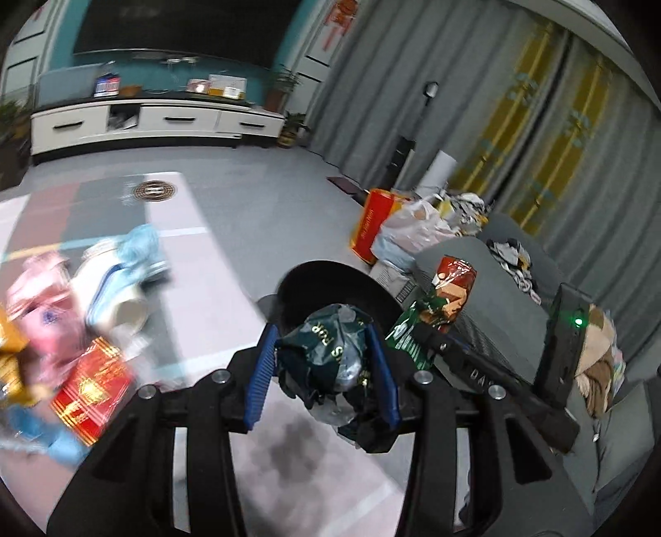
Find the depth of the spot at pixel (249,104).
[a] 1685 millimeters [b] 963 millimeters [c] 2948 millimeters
[a]
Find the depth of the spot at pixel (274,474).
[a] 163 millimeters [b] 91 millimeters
[a]
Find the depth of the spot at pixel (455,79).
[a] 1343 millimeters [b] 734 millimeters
[a]
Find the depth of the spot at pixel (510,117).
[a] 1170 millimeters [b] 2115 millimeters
[a]
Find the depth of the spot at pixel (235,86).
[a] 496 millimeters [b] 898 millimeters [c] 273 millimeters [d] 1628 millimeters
[d]
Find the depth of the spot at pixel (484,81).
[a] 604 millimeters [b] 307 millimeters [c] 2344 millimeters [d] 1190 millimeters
[d]
